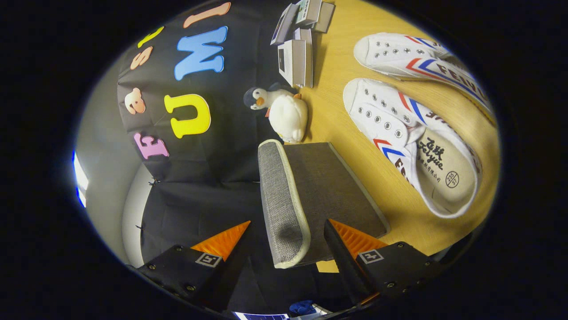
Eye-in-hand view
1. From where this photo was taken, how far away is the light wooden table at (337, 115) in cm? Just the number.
31.0
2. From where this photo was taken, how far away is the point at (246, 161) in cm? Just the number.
102.9
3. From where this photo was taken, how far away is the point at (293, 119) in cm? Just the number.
42.5
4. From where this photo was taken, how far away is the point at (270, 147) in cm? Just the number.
26.8
